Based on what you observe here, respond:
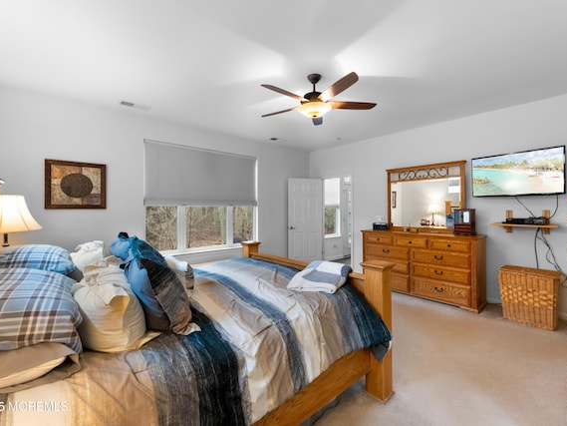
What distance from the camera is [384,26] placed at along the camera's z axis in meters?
1.91

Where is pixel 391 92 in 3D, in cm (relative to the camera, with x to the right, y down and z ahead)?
(117, -131, 297)

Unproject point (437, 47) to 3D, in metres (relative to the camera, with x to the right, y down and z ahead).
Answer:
(1.22, -1.31, 2.16)

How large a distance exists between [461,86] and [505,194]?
5.04ft

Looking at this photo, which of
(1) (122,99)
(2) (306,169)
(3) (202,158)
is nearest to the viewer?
(1) (122,99)

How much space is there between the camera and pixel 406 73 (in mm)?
2557

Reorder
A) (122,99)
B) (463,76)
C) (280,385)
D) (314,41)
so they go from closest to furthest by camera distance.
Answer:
1. (280,385)
2. (314,41)
3. (463,76)
4. (122,99)

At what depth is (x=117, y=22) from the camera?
1.90 m

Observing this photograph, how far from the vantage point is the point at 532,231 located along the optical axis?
3.32 metres

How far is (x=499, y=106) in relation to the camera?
3.38 m

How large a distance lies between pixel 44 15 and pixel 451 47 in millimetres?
2928

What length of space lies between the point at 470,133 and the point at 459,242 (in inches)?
60.6

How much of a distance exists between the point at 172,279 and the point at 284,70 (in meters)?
2.04

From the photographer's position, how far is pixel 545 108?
126 inches

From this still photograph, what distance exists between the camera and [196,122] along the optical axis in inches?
156

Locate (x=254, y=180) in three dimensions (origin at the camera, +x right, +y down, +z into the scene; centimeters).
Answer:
(-52, -60, 500)

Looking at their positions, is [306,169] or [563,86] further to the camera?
[306,169]

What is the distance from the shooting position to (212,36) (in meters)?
2.05

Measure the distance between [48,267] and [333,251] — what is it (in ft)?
18.5

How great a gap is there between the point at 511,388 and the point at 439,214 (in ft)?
8.23

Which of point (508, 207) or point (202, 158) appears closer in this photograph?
point (508, 207)

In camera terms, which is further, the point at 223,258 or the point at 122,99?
the point at 223,258

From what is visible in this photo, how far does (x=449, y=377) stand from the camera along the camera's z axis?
2.12 metres
